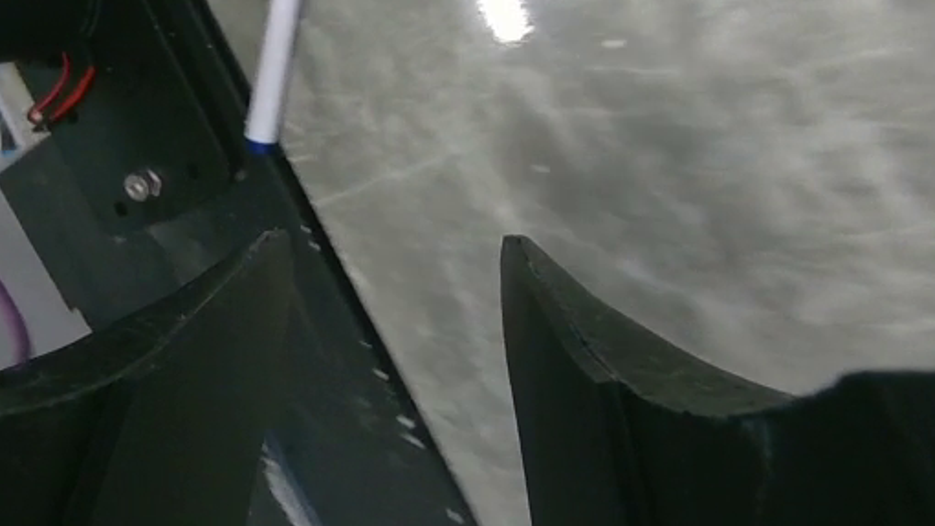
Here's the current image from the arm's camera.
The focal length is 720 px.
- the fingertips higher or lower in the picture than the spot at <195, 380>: Higher.
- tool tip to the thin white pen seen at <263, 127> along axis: 8.6 cm.
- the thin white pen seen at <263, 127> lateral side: Left.
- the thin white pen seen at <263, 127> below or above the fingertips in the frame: Above.
